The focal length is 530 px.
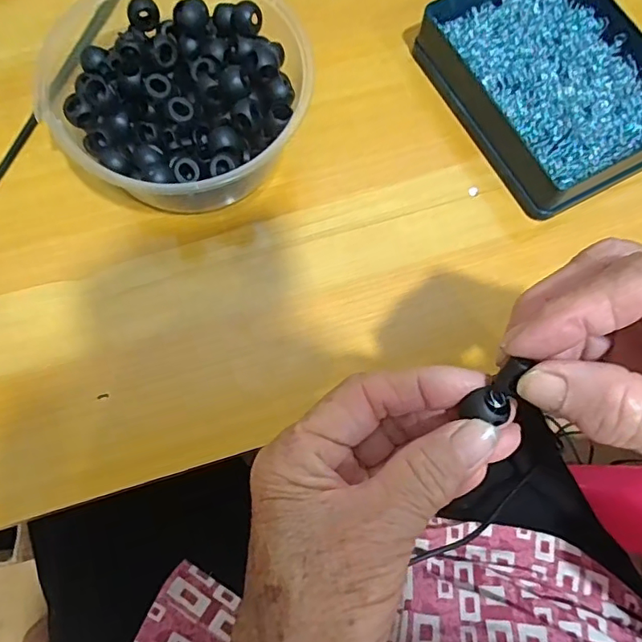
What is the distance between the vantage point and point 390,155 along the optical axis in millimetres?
339

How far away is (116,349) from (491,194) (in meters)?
0.241

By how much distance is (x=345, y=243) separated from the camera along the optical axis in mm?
320

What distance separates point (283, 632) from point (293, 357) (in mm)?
159

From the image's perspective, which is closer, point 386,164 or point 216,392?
point 216,392

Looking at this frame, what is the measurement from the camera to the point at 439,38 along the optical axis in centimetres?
33.4

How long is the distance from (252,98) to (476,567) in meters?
0.300

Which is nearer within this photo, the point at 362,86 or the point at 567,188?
the point at 567,188

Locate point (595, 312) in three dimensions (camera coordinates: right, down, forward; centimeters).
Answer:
(8.4, -0.2, 16.6)

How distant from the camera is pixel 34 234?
0.318 meters

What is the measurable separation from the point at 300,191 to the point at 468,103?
0.115 metres

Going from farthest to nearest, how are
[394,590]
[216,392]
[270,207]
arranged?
[270,207] → [216,392] → [394,590]

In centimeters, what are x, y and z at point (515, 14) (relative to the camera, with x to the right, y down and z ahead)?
(12.3, -19.4, 35.4)

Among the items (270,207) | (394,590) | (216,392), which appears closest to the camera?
(394,590)

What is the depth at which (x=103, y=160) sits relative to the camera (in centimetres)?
29.2

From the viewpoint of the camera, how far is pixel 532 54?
0.346 meters

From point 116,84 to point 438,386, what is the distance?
0.809 feet

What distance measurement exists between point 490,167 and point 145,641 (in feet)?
1.178

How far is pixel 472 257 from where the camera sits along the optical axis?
1.039ft

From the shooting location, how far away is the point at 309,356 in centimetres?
29.6

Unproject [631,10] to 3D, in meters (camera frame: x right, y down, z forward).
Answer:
(0.216, -0.216, 0.390)

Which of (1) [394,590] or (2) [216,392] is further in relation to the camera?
(2) [216,392]

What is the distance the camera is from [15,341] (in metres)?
0.296
